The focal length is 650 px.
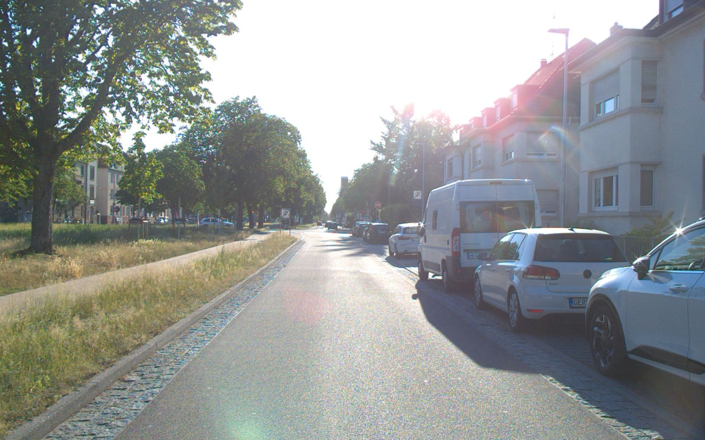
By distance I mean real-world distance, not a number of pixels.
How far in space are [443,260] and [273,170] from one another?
42.5m

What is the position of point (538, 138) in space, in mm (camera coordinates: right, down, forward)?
(10308, -4292, 36068)

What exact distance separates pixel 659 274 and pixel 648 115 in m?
16.0

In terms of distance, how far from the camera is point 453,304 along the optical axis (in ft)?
40.6

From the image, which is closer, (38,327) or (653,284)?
(653,284)

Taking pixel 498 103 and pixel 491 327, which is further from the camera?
pixel 498 103

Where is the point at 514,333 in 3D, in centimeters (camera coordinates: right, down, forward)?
(230, 153, 923)

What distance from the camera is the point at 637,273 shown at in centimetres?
632

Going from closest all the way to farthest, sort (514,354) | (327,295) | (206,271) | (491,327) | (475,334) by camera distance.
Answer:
(514,354) < (475,334) < (491,327) < (327,295) < (206,271)

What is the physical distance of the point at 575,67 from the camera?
23850 mm

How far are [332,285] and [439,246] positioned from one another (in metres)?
2.75

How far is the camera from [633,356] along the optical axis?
6.51 metres

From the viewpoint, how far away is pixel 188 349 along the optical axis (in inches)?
297

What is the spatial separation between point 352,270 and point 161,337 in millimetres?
12854

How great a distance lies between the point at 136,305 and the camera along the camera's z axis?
8.91 metres

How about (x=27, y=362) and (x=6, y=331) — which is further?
(x=6, y=331)

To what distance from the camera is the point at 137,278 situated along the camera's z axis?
11.9 metres

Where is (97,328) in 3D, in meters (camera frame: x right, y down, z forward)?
(-2.92, 1.19, 7.41)

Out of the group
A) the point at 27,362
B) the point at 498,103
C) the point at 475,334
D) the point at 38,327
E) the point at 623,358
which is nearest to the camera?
the point at 27,362

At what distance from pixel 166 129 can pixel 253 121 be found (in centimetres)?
3549

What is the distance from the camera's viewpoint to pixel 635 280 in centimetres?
635

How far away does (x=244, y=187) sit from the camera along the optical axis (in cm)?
5745

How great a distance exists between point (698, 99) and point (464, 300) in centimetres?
1025
